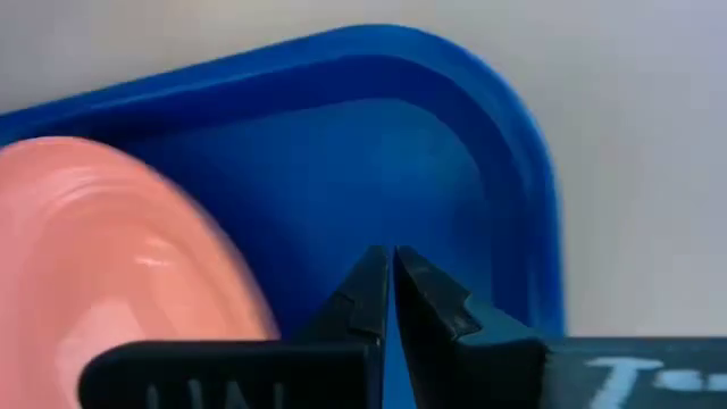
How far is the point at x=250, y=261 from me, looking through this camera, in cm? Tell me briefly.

Roughly 17.6 cm.

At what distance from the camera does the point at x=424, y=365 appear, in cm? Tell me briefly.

Roughly 7.5 cm from the viewpoint.

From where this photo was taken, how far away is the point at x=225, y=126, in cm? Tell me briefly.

17.5 cm.

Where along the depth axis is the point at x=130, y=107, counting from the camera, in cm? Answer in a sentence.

It's about 16.9 cm away.

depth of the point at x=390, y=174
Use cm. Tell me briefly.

15.0 cm or so.

